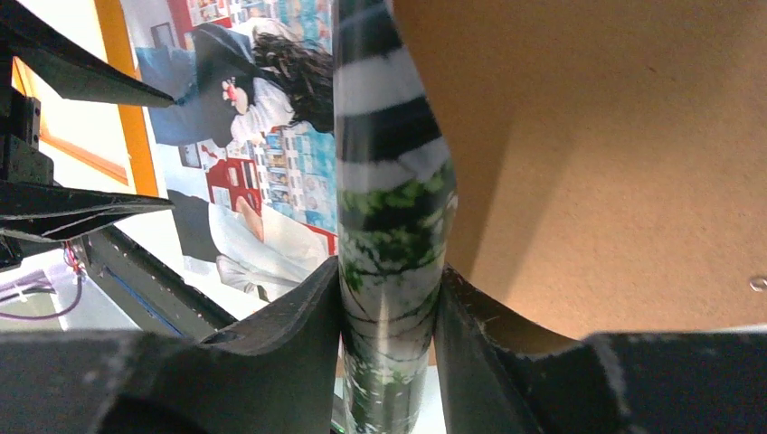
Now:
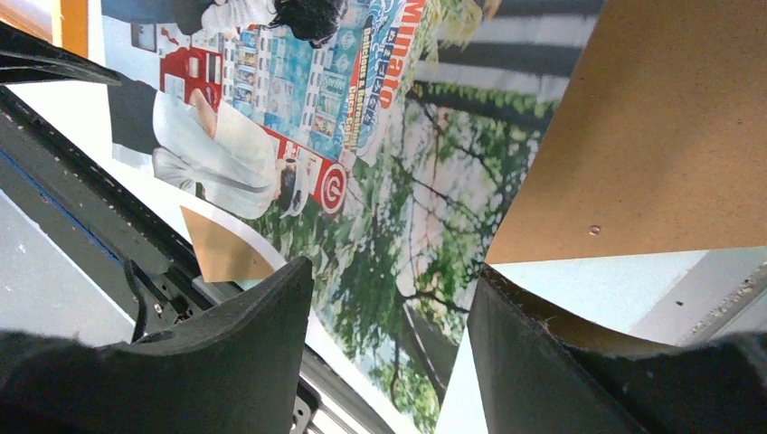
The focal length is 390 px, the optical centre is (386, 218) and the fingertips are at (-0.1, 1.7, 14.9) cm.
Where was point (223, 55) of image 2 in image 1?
[255, 161]
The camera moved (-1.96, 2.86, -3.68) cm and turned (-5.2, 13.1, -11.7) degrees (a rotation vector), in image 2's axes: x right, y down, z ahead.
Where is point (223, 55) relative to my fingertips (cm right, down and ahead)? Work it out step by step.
In image 1: (255, 161)
Lens distortion: small
Corrected for the turn = (255, 161) rotated by (5.2, -13.1, 11.7) degrees = (163, 77)
Parallax in x = 163 - 223 = -60 px
Pixels from centre = 163 - 386 = -223 px
Depth = (focal length * move right - pixels from centre * move ahead) / parallax = (390 * (-1.96) - (-223) * (-3.68)) / (-60) = (-764.4 - 820.64) / (-60) = -1585.04 / (-60) = 26.4 cm
Right of the camera ~ -11.1 cm
Down from the camera ~ -11.1 cm
Offset = (right, down, depth) - fingertips = (-11.1, -11.1, 26.4) - (-0.1, 1.7, 14.9) = (-11.0, -12.8, 11.5) cm
Between the fingers? no
